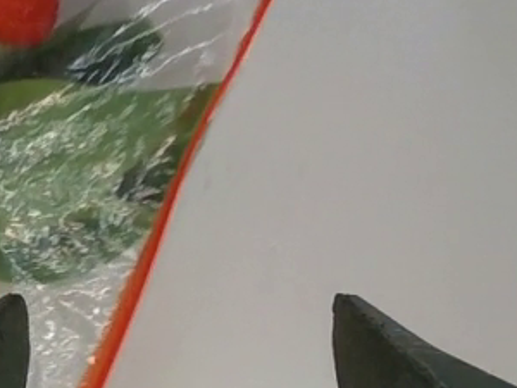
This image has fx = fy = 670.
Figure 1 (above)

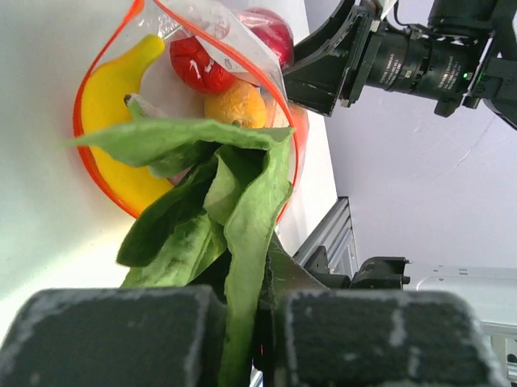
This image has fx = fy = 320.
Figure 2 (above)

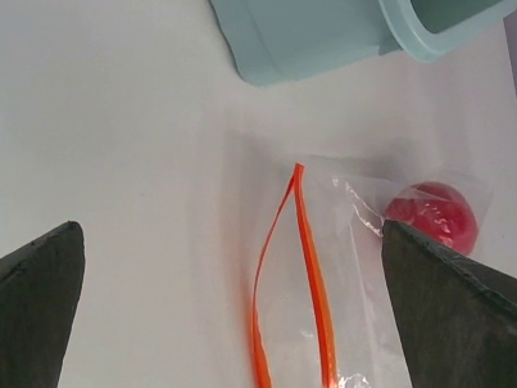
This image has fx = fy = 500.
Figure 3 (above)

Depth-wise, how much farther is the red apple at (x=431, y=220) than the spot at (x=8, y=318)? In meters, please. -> 0.321
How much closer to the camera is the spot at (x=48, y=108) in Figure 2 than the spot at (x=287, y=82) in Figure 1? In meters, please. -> 0.163
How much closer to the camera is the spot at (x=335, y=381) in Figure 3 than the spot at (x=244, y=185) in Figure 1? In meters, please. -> 0.047
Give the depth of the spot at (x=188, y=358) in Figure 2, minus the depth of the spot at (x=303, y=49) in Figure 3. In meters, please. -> -0.279
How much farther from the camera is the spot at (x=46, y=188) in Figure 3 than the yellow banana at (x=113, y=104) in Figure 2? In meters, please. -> 0.052
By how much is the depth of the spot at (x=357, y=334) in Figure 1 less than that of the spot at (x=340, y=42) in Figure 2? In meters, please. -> 0.156
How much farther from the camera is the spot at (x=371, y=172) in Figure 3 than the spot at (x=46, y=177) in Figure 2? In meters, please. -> 0.283
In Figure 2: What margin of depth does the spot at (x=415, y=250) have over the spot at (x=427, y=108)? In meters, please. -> 0.100
